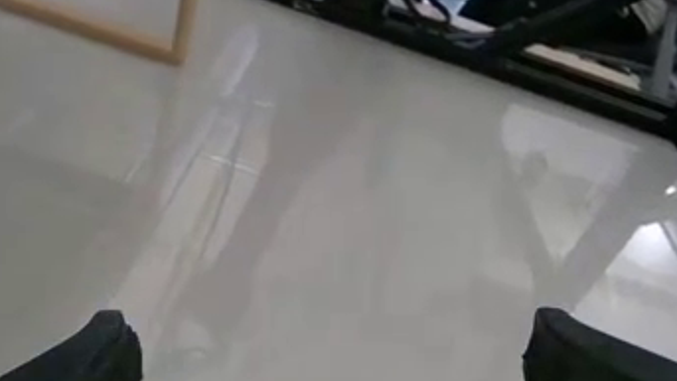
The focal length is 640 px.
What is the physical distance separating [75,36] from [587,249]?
1.332 ft

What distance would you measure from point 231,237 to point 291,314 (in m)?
0.06

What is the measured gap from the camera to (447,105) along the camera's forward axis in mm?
592

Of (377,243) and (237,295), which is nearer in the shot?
(237,295)

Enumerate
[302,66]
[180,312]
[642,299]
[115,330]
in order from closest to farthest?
[115,330] < [180,312] < [642,299] < [302,66]

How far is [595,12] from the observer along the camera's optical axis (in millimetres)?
641

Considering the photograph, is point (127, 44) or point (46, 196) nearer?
point (46, 196)

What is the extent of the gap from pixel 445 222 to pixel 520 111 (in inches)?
9.67

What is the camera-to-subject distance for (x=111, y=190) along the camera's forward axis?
0.35 meters

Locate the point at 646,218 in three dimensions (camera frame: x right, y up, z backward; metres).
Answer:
(0.242, -0.023, -0.532)

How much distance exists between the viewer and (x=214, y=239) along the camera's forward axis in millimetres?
339

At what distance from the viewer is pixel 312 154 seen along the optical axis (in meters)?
0.45

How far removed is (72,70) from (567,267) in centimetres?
36.2

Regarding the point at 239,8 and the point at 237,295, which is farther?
the point at 239,8

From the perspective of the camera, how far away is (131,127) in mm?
402

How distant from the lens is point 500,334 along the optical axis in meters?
0.35

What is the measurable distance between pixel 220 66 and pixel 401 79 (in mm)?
178

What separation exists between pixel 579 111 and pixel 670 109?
3.82 inches

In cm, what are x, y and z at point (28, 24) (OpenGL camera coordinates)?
(-23.5, 12.6, -47.1)

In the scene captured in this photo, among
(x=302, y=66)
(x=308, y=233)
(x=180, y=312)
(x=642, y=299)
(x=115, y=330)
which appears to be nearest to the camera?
(x=115, y=330)

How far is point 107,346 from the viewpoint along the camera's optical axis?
0.09 m

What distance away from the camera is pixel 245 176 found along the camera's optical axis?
1.309 ft

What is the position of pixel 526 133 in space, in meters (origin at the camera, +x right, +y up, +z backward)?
(0.166, 0.050, -0.596)
